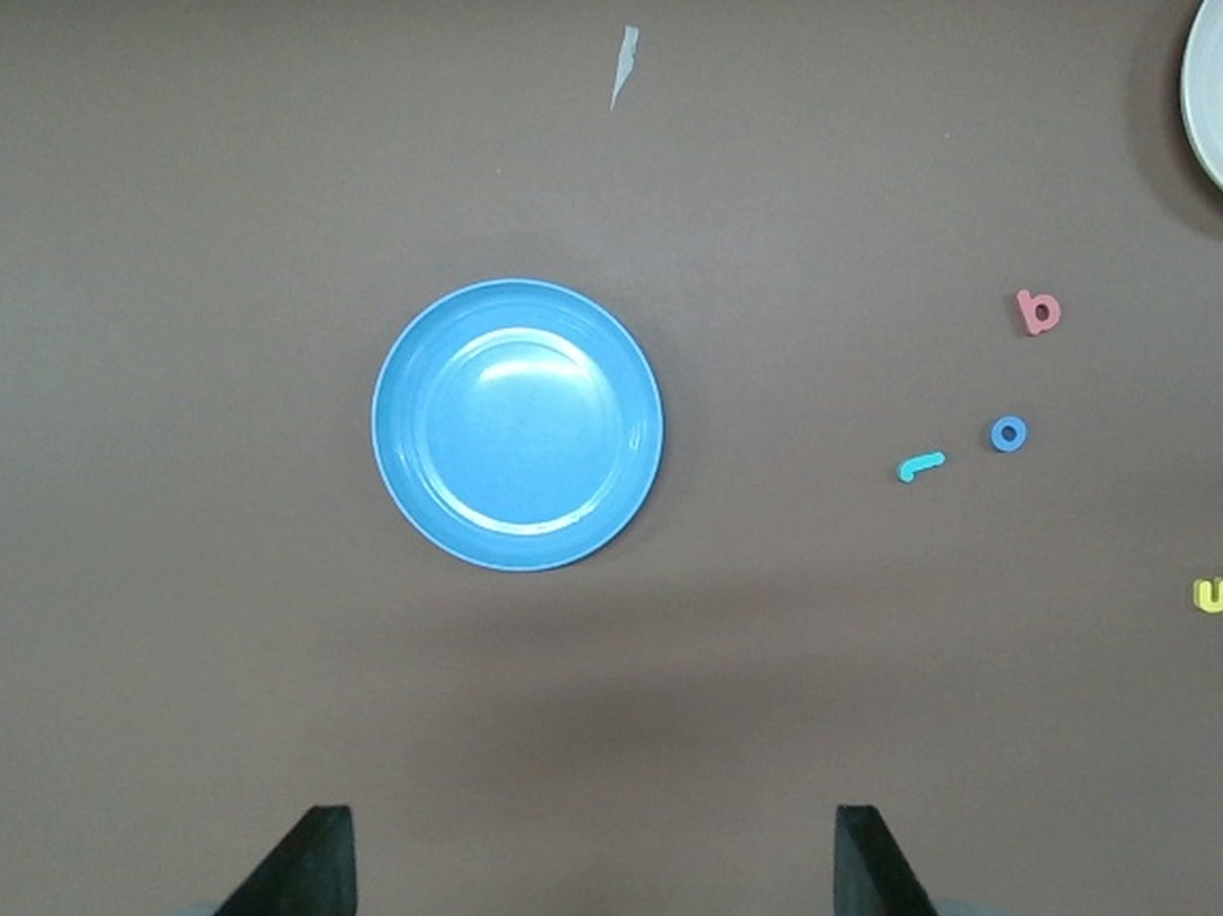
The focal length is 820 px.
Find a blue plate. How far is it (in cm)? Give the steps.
Location: (518, 399)
Edge pixels: (517, 279), (517, 569)
Span in pixels = 569 − 279 = 290 px
Actual span ≈ 19.8 cm
Distance from the camera = focal length × actual span / span in pixels = 820 × 19.8 / 290 = 56.0 cm
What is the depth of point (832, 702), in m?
0.60
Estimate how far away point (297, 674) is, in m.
0.60
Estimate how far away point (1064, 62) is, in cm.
54.7
